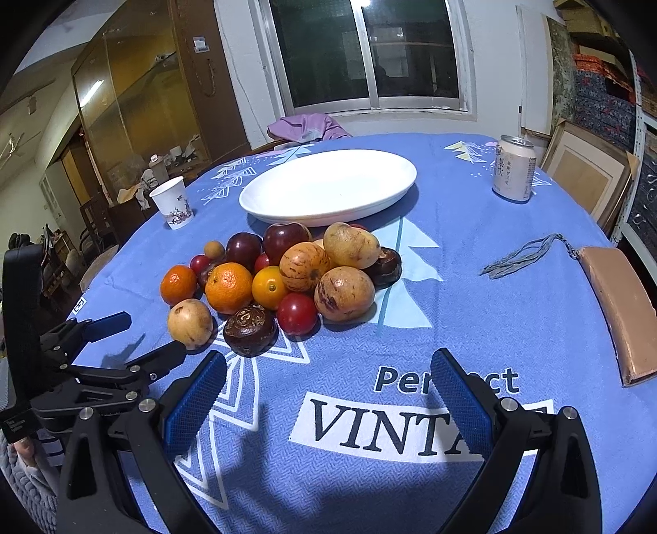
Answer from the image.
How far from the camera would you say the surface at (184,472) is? 11 centimeters
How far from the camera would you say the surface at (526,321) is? 16 centimeters
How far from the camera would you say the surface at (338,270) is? 18 centimeters
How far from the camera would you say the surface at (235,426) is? 14 centimeters
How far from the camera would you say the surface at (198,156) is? 117 centimeters
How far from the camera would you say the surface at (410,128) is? 119 centimeters
